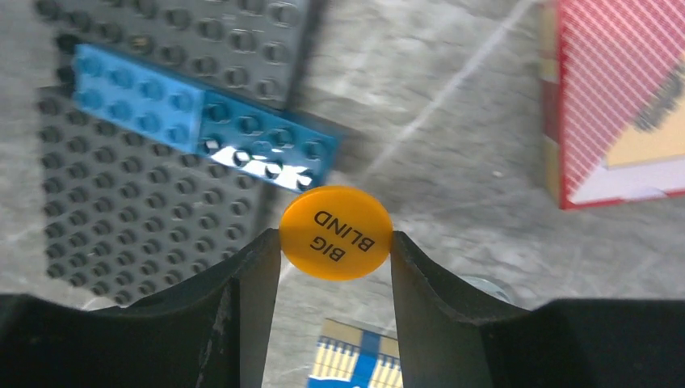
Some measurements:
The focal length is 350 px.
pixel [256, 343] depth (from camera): 10.5 centimetres
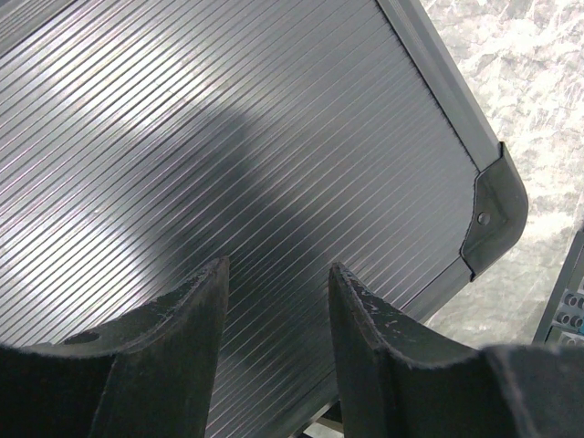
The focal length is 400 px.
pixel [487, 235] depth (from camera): 17.5 centimetres
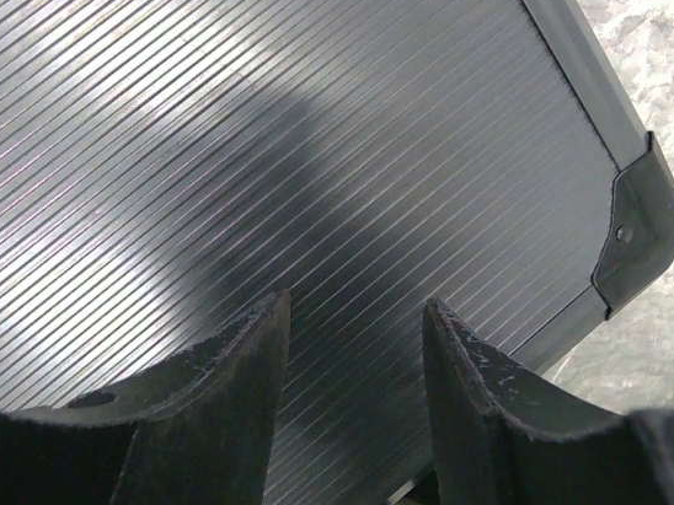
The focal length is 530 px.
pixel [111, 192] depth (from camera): 13.9 centimetres
